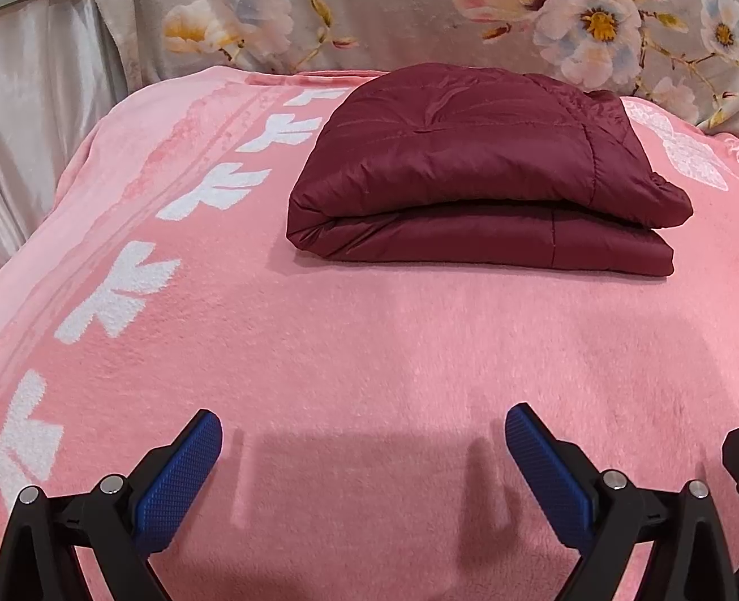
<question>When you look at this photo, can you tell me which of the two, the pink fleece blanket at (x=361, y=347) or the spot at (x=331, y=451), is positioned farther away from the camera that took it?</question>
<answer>the pink fleece blanket at (x=361, y=347)</answer>
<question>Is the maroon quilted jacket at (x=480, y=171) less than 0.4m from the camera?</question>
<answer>yes</answer>
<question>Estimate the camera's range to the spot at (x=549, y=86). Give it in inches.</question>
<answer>9.1in</answer>
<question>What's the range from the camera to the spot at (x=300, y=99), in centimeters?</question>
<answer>48.1cm</answer>
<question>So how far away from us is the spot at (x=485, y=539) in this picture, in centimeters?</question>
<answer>9.4cm</answer>
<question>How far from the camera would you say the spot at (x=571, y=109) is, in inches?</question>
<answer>7.6in</answer>
